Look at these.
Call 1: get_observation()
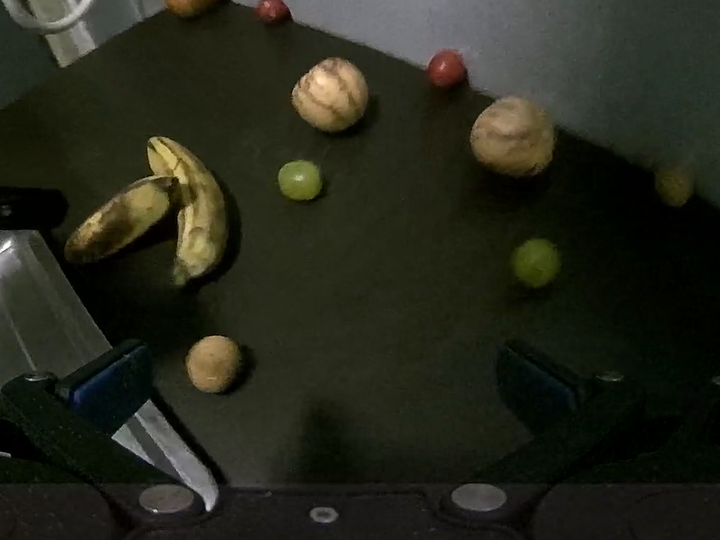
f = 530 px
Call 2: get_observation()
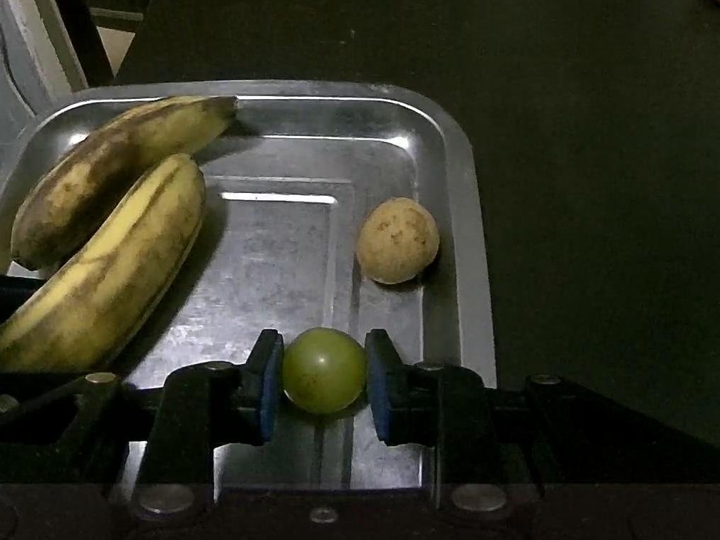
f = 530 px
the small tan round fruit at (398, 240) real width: 2.9 cm.
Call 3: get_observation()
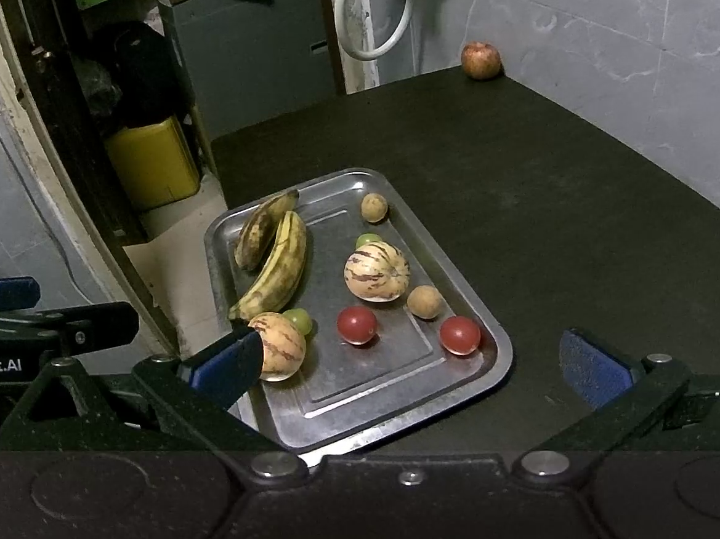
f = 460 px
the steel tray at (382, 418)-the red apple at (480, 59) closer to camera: The steel tray.
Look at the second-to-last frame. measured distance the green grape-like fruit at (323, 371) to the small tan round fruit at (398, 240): 5.3 cm.
